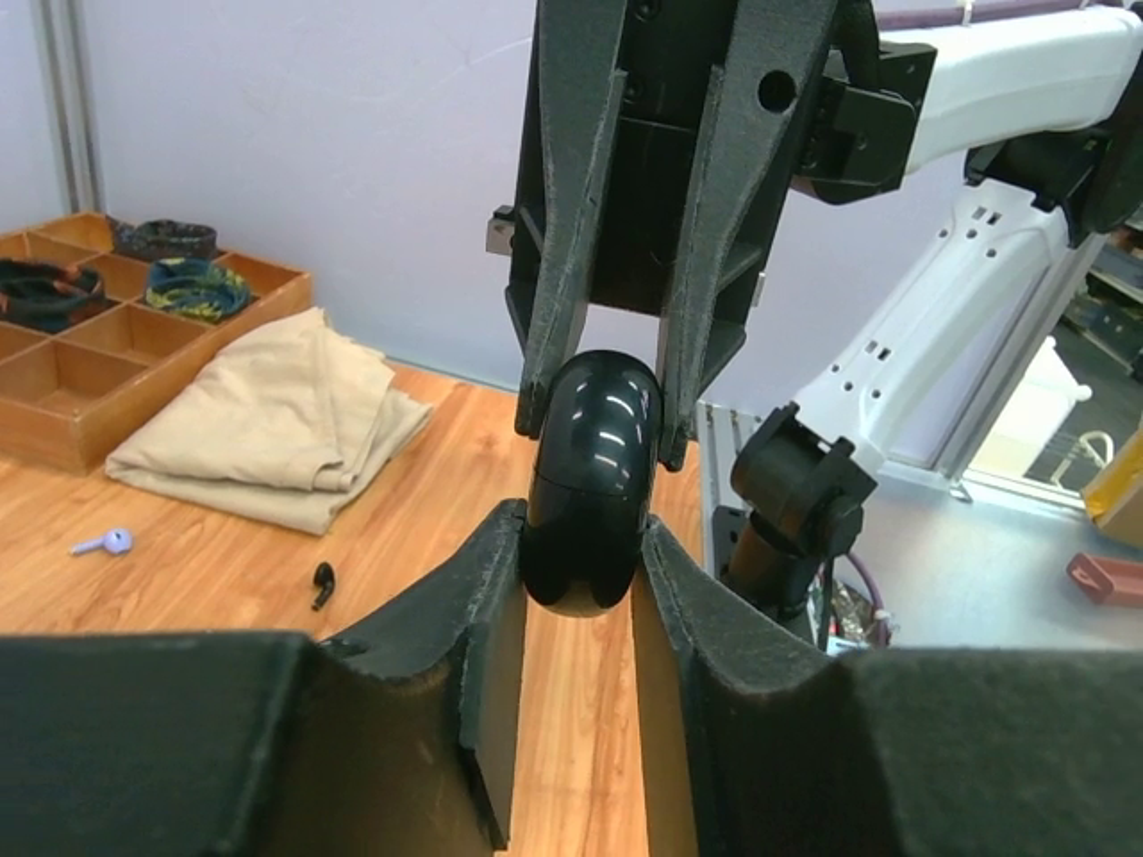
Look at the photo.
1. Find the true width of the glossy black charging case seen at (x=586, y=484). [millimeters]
19 mm or so.
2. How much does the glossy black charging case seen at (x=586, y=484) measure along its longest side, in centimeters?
around 4.5 cm
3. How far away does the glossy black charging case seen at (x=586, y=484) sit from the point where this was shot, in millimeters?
Its depth is about 110 mm.
